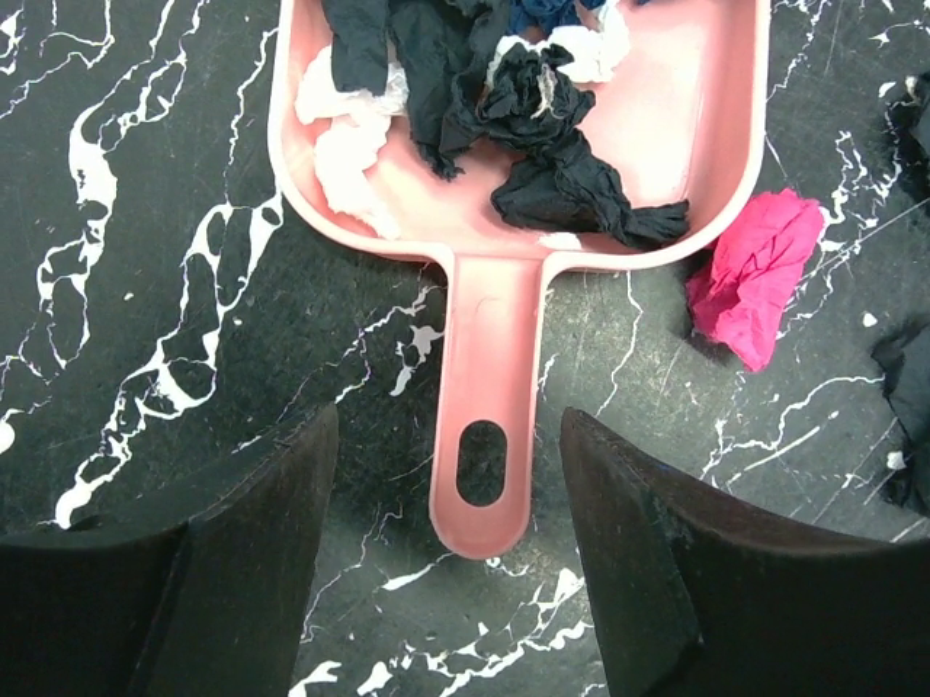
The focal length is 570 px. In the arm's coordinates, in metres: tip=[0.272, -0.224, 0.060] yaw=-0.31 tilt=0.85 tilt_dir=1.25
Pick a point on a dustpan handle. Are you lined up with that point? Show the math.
Dustpan handle: at (496, 294)
Spot straight below the gripper: (447, 421)
Offset right in the picture ~ 0.013 m
Offset up in the picture ~ 0.034 m
Picture right, in the arm's axes = (cos(yaw), sin(yaw)) = (cos(-0.31), sin(-0.31)) = (0.952, -0.305)
Picture up, in the arm's axes = (-sin(yaw), cos(yaw)) = (0.305, 0.952)
Move = offset right * picture right + offset up * picture up = 0.013 * (0.952, -0.305) + 0.034 * (0.305, 0.952) = (0.023, 0.028) m
Target = tip + move = (0.272, -0.224) + (0.023, 0.028) = (0.295, -0.196) m
Distance to move = sqrt(0.023**2 + 0.028**2) = 0.036 m
Lined up (within 0.02 m)? 0.036 >= 0.02, so no
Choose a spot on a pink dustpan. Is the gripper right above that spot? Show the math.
Pink dustpan: at (676, 122)
Spot straight below the gripper: (447, 421)
Offset right in the picture ~ 0.072 m
Offset up in the picture ~ 0.090 m
Picture right, in the arm's axes = (cos(yaw), sin(yaw)) = (cos(-0.31), sin(-0.31)) = (0.952, -0.305)
Picture up, in the arm's axes = (-sin(yaw), cos(yaw)) = (0.305, 0.952)
Move = offset right * picture right + offset up * picture up = 0.072 * (0.952, -0.305) + 0.090 * (0.305, 0.952) = (0.096, 0.064) m
Target = tip + move = (0.272, -0.224) + (0.096, 0.064) = (0.368, -0.160) m
Distance to move = sqrt(0.096**2 + 0.064**2) = 0.115 m
Lined up (within 0.02 m)? 0.115 >= 0.02, so no
